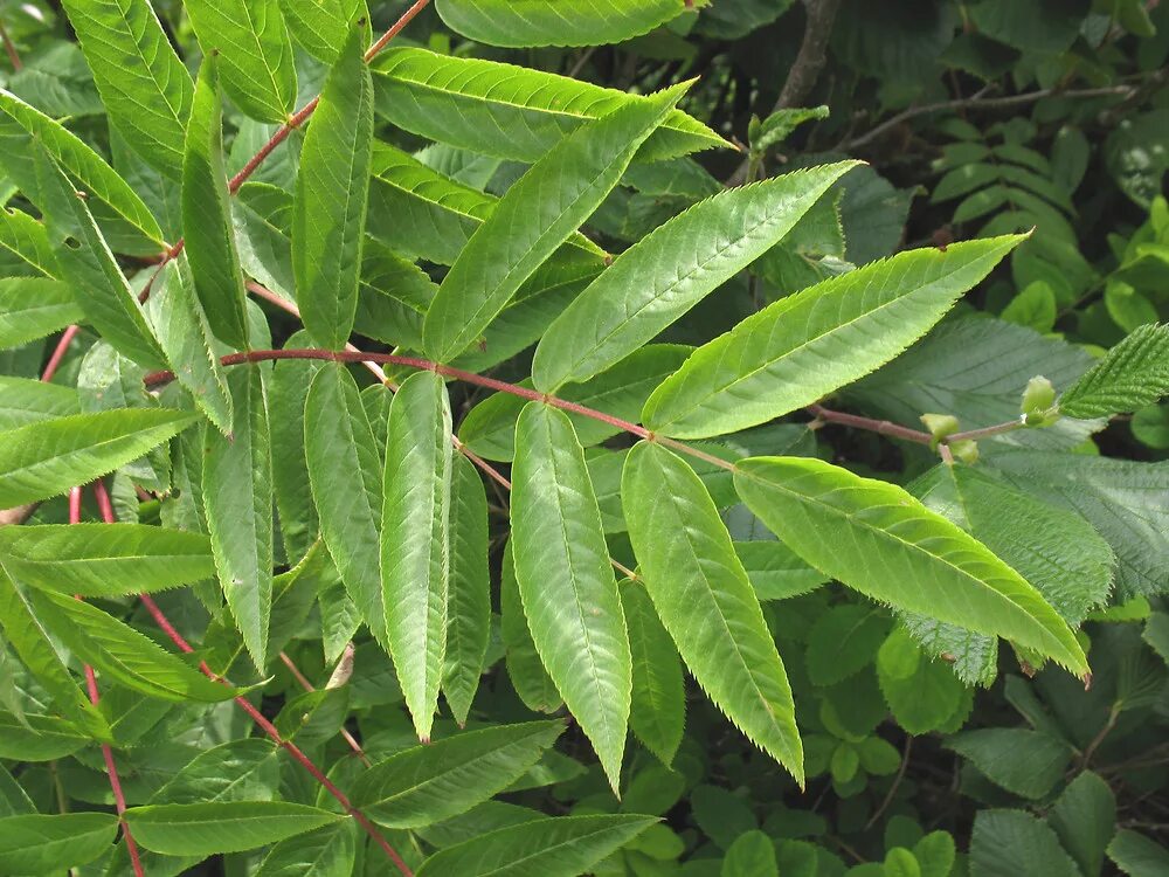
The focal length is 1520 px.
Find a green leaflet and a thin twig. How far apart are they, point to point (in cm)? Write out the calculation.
Green leaflet: at (571, 581), depth: about 22.9 cm
Thin twig: at (312, 688), depth: about 32.6 cm
Offset across the image: about 6.5 cm
Depth offset = 32.6 - 22.9 = 9.7 cm
Straight-line distance = sqrt(offset across the image^2 + depth offset^2) = sqrt(6.5^2 + 9.7^2) = 11.7 cm
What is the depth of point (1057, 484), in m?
0.292
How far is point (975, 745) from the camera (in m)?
0.389
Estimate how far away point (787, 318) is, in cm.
22.7
